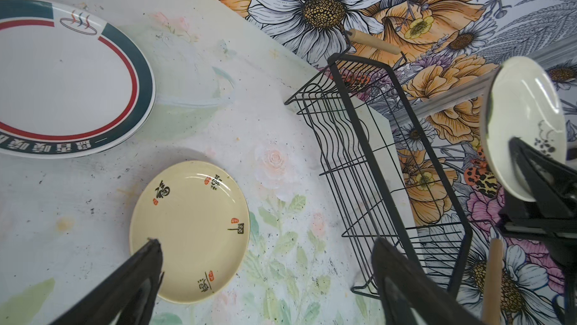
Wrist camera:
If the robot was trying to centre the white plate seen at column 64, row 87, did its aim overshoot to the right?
yes
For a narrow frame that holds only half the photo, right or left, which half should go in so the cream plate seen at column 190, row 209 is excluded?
right
